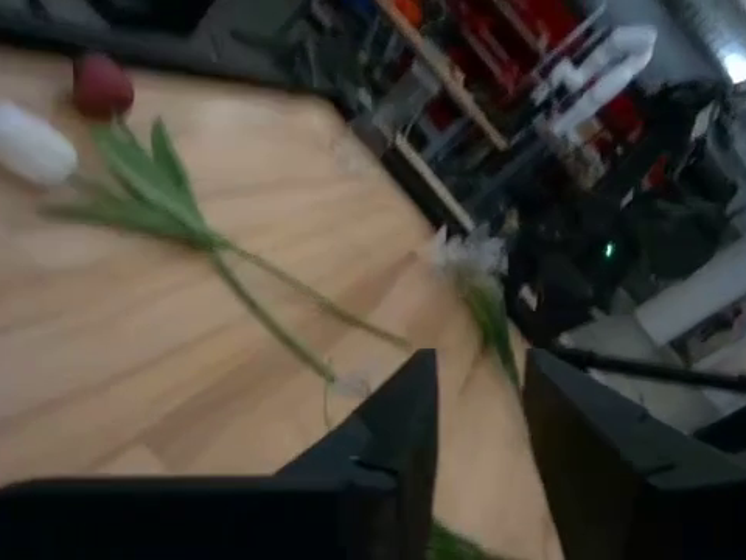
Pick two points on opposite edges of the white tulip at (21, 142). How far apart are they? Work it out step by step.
Real span: about 3.0 cm
Edge pixels: (8, 167), (36, 117)
Apparent span = sqrt((36 - 8)^2 + (167 - 117)^2) = 57 px
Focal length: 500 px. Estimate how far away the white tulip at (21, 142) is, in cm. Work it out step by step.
Depth = focal length * real span / apparent span = 500 * 3.0 / 57 = 26.3 cm
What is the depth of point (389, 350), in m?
0.44
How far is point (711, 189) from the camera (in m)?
0.52
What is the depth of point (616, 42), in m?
2.40
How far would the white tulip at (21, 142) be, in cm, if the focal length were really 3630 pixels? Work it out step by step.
Depth = focal length * real span / apparent span = 3630 * 3.0 / 57 = 191.1 cm
